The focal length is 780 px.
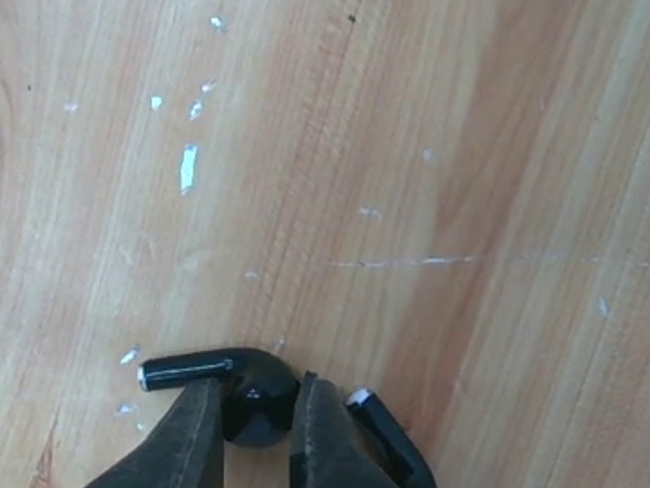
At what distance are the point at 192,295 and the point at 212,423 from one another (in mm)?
37

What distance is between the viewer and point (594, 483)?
0.504 ft

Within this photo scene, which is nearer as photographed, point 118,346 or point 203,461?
point 203,461

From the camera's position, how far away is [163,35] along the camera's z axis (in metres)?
0.14

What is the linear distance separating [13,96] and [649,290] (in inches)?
4.95

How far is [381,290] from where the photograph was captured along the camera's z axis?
14.9 centimetres

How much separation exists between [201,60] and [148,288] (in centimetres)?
4.4

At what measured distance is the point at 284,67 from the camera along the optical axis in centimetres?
14.6

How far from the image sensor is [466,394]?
151 millimetres

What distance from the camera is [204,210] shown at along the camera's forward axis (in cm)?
14.7

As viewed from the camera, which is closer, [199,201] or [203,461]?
[203,461]

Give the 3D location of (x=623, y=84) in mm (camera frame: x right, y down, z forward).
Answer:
(54, -29, 148)

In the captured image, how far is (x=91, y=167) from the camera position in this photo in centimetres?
14.6

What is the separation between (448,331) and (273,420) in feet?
0.12

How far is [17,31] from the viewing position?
0.471ft

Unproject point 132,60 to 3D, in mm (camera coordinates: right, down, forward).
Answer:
(-36, -34, 145)

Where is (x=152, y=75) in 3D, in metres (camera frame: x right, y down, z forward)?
(-0.032, -0.031, 0.145)

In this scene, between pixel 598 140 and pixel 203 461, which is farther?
pixel 598 140

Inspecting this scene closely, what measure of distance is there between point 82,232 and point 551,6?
0.10 meters

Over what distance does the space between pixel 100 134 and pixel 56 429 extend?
0.06m

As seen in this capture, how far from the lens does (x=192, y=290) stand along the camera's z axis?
0.486 ft
